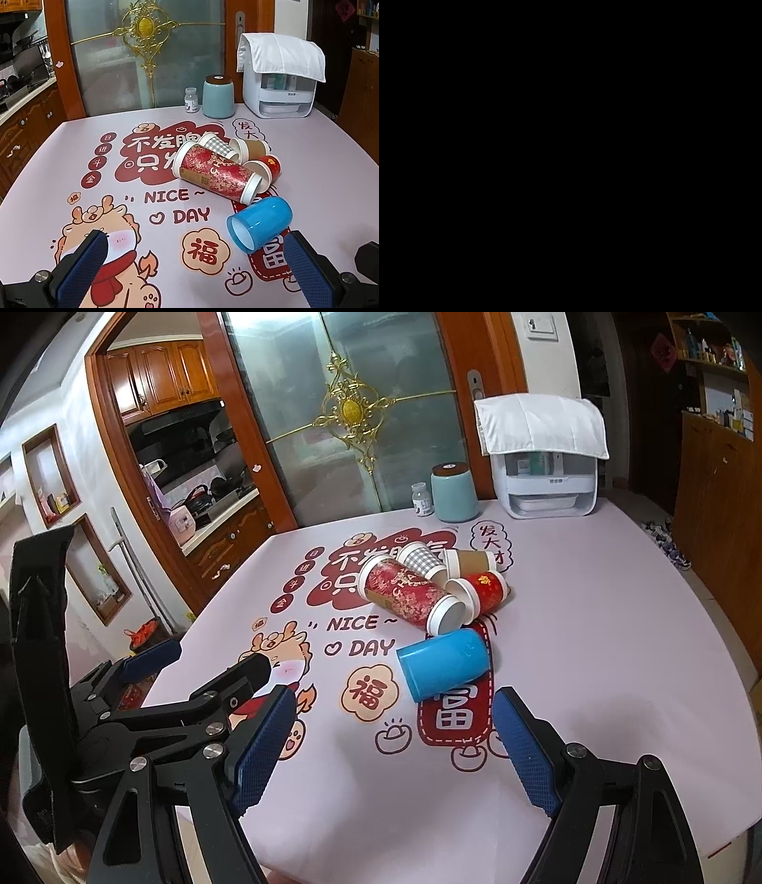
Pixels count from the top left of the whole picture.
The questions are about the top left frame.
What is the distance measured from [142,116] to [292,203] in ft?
1.949

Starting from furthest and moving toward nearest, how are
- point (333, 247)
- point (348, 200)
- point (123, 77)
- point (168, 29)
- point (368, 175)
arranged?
1. point (123, 77)
2. point (168, 29)
3. point (368, 175)
4. point (348, 200)
5. point (333, 247)

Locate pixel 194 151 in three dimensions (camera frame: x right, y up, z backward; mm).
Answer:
(9, 6, -423)

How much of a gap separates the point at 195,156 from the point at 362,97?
7.079ft

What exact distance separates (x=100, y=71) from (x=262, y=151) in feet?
2.279

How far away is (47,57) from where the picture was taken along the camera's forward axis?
1.829 m

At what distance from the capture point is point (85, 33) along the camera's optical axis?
25.51 inches

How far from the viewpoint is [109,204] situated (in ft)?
1.373

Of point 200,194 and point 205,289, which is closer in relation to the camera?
point 205,289

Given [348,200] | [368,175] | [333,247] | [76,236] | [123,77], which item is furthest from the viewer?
[123,77]

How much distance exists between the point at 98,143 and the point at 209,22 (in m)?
0.600

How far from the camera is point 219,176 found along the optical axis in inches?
15.30

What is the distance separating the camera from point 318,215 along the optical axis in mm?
363

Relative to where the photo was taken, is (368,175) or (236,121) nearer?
(368,175)

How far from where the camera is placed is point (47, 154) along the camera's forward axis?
60.3cm

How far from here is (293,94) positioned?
25.51 inches

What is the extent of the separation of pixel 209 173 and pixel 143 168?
193 mm

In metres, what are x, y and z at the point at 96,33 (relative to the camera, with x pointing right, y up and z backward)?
(-0.359, 0.478, -0.659)

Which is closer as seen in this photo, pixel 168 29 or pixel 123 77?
pixel 168 29

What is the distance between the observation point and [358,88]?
157.3 centimetres

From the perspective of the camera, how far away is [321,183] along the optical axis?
44.1 centimetres

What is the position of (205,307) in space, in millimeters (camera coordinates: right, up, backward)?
(23, -221, -245)

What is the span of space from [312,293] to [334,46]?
3.129 meters
